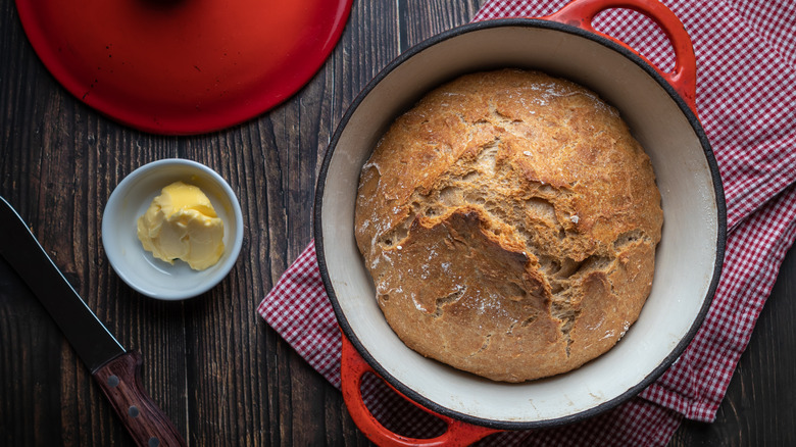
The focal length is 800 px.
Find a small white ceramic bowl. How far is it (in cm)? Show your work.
Location: (144, 260)
Opposite edges: (140, 292), (196, 162)
Apparent size = √((196 - 140)² + (292 - 162)²) = 142 px
Physical size ≈ 9.4 cm
Depth = focal length · physical size / apparent size = 800 · 9.4 / 142 = 53.0 cm
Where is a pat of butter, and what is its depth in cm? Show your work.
Location: (183, 227)
Opposite edges: (152, 200), (219, 258)
Apparent size = √((219 - 152)² + (258 - 200)²) = 89 px
Physical size ≈ 5.7 cm
Depth = focal length · physical size / apparent size = 800 · 5.7 / 89 = 51.2 cm
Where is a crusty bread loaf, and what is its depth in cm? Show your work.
Location: (508, 226)
Opposite edges: (465, 76), (551, 373)
Apparent size = √((551 - 465)² + (373 - 76)²) = 309 px
Physical size ≈ 17.4 cm
Depth = focal length · physical size / apparent size = 800 · 17.4 / 309 = 45.0 cm
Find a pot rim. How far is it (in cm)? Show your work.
Location: (717, 204)
Opposite edges: (411, 397), (632, 51)
Apparent size = √((632 - 411)² + (397 - 51)²) = 411 px
Physical size ≈ 22.5 cm
Depth = focal length · physical size / apparent size = 800 · 22.5 / 411 = 43.8 cm
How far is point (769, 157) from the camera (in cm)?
51.5
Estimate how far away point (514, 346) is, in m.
0.454
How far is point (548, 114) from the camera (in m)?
0.461
